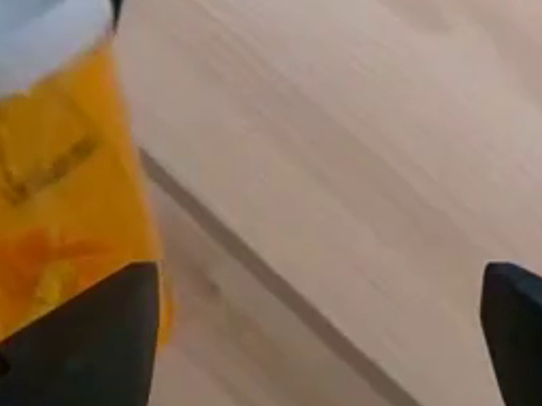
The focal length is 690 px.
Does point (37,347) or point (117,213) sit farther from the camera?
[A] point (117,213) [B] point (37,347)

A

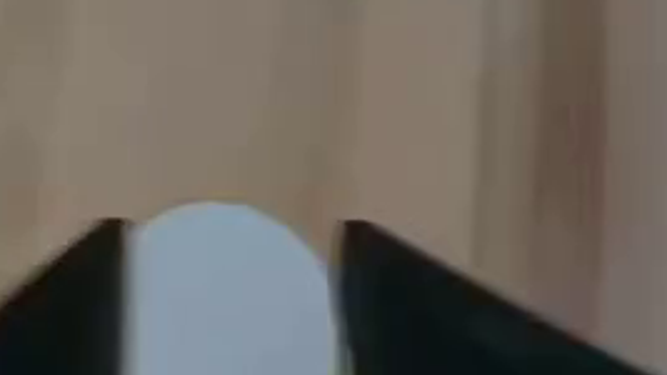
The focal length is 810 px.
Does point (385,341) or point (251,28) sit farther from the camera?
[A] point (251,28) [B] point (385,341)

A

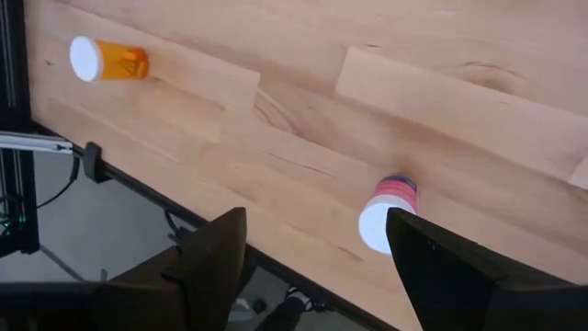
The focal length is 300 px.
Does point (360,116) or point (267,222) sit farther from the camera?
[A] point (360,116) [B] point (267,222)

B

